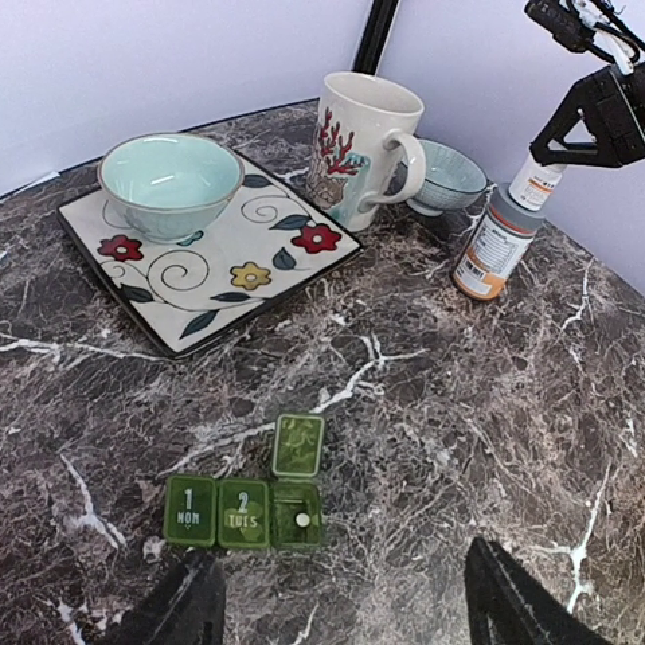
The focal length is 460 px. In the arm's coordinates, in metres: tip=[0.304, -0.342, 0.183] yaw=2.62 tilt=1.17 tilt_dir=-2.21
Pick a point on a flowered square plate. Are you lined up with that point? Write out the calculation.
Flowered square plate: pixel (190, 289)
Going straight down, the gripper lands at: (265, 626)
Offset right in the picture ~ -0.079 m
Offset up in the picture ~ 0.232 m
Picture right, in the arm's axes = (cos(yaw), sin(yaw)) = (cos(2.62), sin(2.62)) = (-0.867, 0.498)
Picture up, in the arm's axes = (-sin(yaw), cos(yaw)) = (-0.498, -0.867)
Move = offset right * picture right + offset up * picture up = -0.079 * (-0.867, 0.498) + 0.232 * (-0.498, -0.867) = (-0.047, -0.240) m
New position = tip + move = (0.304, -0.342) + (-0.047, -0.240) = (0.257, -0.582) m
Length of the move = sqrt((-0.047)**2 + (-0.240)**2) = 0.245 m
Lined up (within 0.02 m)? 0.245 >= 0.02, so no
